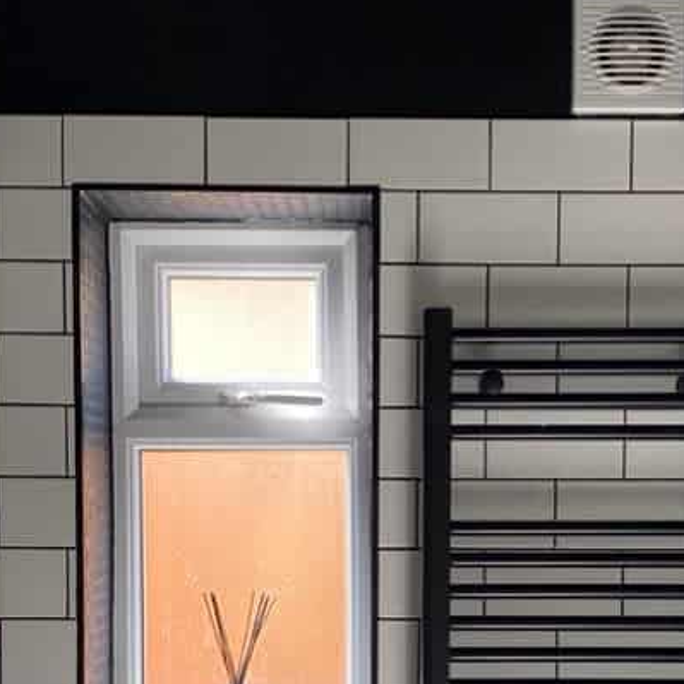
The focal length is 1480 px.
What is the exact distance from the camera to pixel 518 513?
7.70ft

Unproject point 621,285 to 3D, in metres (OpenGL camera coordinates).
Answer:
(0.44, 0.09, -2.33)

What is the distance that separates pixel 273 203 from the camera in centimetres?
244

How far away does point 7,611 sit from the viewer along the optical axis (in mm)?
2391

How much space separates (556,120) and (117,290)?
32.0 inches

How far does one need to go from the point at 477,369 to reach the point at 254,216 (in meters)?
0.52

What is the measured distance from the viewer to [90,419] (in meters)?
2.44

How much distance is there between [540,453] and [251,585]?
24.3 inches

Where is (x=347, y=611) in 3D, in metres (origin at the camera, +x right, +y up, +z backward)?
(0.01, -0.47, -2.63)

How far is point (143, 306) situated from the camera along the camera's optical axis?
262 centimetres

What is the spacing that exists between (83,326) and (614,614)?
961mm

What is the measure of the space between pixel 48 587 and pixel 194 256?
2.01ft

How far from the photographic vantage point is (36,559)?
2386 millimetres

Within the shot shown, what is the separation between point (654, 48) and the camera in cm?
227

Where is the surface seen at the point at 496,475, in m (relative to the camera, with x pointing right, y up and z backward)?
(0.24, -0.21, -2.34)

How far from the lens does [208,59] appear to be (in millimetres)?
2343

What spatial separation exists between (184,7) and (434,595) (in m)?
1.00

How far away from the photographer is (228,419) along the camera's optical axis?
261cm
